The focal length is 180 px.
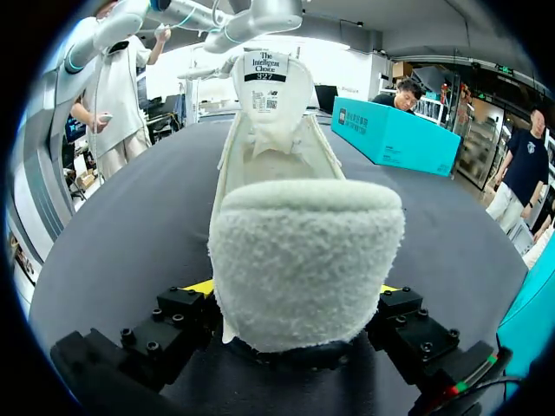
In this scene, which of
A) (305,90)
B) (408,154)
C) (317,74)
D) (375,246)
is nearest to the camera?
(375,246)

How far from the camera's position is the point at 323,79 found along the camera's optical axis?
3.296 m

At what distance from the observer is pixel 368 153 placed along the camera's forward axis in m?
0.406

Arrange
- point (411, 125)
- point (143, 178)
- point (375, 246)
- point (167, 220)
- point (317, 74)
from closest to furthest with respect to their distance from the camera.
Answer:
point (375, 246)
point (167, 220)
point (143, 178)
point (411, 125)
point (317, 74)

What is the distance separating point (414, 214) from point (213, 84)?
4.485m

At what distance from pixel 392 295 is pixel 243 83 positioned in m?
0.175

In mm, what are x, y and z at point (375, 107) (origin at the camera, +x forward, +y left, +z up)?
(343, -197, 250)

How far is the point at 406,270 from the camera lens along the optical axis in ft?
0.487

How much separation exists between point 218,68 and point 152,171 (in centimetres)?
160.5

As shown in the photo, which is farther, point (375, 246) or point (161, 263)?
point (161, 263)

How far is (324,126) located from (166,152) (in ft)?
1.965

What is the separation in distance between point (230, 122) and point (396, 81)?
15.665ft

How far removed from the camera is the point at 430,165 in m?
0.380

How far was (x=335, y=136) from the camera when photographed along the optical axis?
0.564 m

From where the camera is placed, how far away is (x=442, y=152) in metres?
0.357

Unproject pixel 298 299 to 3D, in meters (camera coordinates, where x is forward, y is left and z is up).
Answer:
(0.051, -0.002, -0.026)

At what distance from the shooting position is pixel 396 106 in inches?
45.54

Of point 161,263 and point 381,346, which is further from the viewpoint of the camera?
point 161,263

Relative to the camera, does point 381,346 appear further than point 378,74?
No

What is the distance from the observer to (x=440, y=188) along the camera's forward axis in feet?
1.058

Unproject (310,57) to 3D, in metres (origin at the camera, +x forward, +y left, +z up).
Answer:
(2.972, -0.424, 3.509)

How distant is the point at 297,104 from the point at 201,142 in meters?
0.427

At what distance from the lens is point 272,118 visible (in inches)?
5.43
